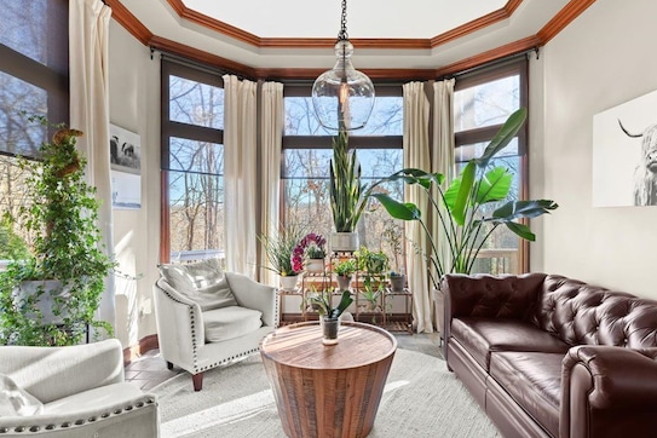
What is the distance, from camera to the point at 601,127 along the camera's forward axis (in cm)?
272

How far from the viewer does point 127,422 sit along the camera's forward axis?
121 centimetres

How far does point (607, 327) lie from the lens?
2149mm

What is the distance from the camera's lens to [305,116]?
15.3 feet

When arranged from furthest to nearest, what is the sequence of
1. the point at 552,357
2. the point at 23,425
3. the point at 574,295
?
the point at 574,295, the point at 552,357, the point at 23,425

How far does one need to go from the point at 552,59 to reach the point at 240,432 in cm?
394

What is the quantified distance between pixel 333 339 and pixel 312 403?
0.44 metres

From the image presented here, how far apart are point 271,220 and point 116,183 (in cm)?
167

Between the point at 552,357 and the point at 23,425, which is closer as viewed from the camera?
the point at 23,425

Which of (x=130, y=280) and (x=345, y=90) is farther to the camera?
(x=130, y=280)

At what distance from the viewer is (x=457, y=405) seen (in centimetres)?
256

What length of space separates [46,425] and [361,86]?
1.91m

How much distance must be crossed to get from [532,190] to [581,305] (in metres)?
1.58

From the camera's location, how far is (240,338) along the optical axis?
3.10 meters

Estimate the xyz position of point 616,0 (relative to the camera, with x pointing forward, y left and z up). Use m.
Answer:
(2.62, -2.04, 1.55)

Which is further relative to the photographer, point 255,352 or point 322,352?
point 255,352

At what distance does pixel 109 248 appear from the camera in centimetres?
292

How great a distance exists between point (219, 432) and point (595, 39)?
3814mm

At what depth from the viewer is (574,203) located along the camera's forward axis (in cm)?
313

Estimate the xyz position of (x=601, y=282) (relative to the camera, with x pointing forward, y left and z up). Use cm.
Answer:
(277, -205, -48)

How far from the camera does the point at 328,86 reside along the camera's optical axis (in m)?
2.11

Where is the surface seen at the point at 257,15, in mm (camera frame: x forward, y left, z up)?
(3580, 659, 1897)

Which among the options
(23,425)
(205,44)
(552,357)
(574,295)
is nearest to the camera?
(23,425)
